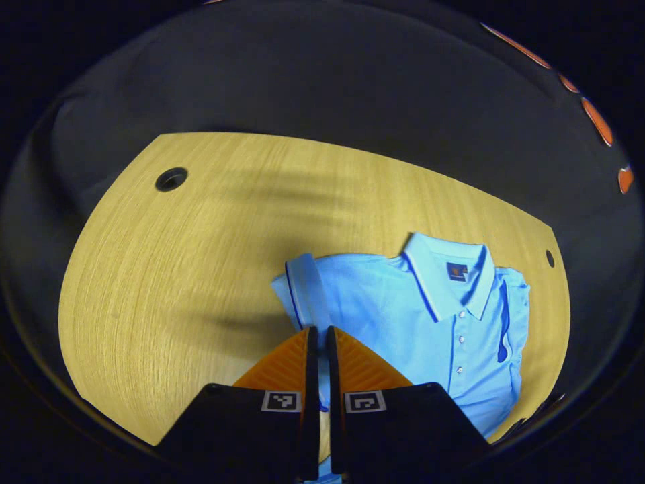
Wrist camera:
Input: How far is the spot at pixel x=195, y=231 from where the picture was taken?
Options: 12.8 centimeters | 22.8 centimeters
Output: 22.8 centimeters
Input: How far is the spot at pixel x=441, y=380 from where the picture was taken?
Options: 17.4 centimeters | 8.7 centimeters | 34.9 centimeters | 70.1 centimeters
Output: 17.4 centimeters
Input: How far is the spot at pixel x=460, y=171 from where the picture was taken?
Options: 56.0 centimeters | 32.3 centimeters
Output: 32.3 centimeters
